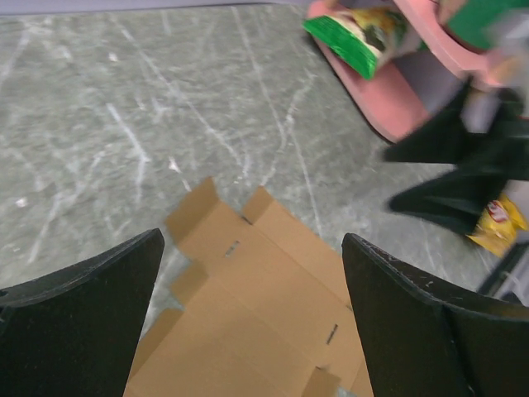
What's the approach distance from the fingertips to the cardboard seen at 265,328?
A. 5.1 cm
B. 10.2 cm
A
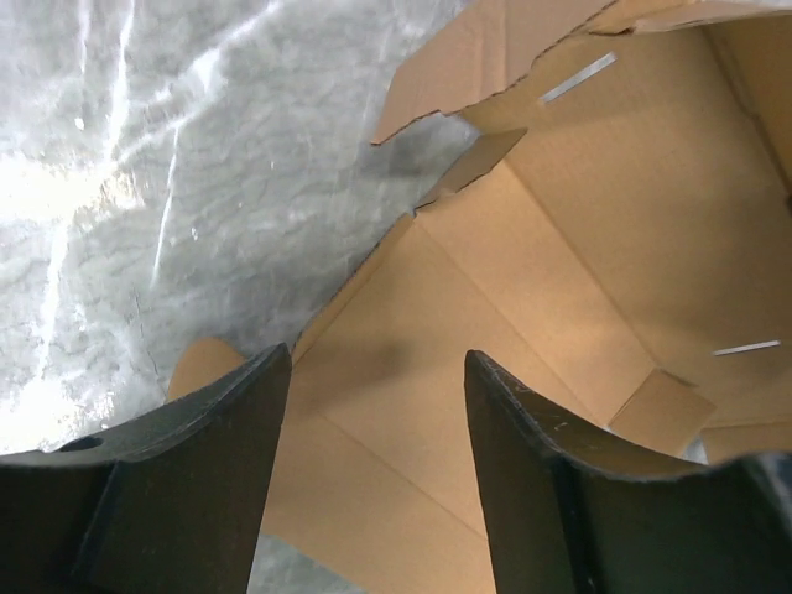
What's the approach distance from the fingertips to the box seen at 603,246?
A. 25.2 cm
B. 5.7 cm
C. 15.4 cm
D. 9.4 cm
D
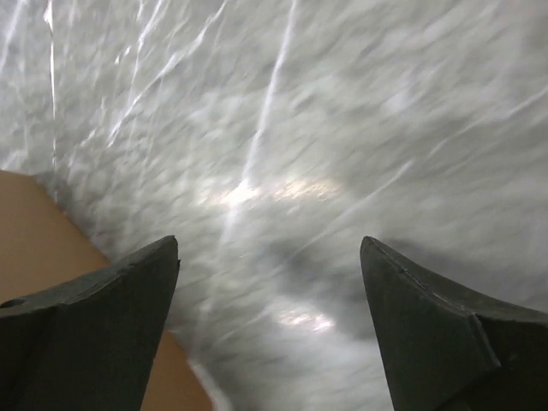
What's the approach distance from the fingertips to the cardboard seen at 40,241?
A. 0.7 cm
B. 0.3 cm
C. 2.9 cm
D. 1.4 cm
C
